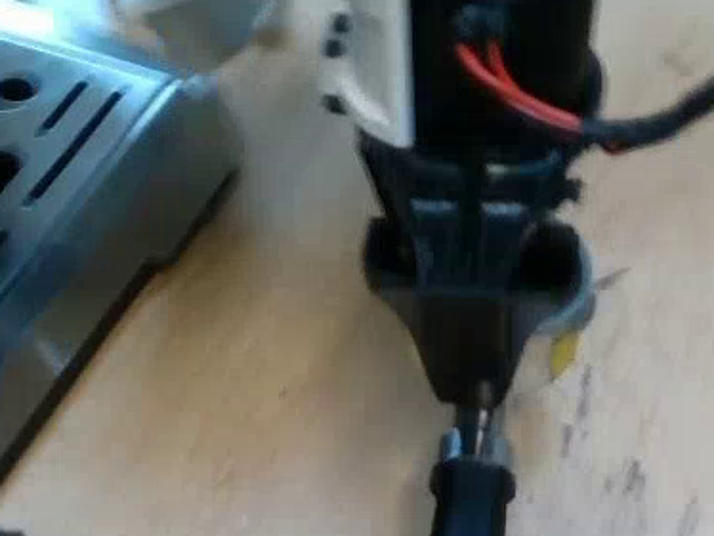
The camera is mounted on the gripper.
From where the camera sits, does the point at (50, 31) lie nearer than the point at (474, 369)? Return a boolean. False
From where the camera sits, does the point at (451, 0) lie nearer than the point at (62, 430)? Return a boolean. True
From where the camera sits, does the point at (592, 374) lie nearer than the point at (497, 14)? Return a boolean. False
